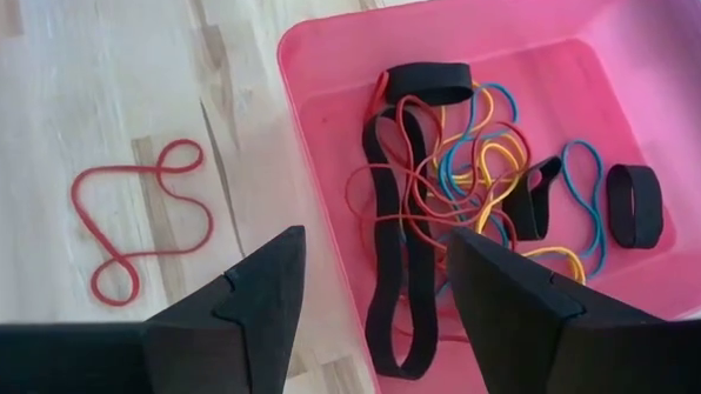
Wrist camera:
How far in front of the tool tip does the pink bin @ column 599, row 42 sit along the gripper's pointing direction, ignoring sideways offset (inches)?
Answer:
roughly 8.3 inches
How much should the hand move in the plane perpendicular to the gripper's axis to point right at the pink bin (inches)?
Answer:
7.1 inches right / 2.1 inches up
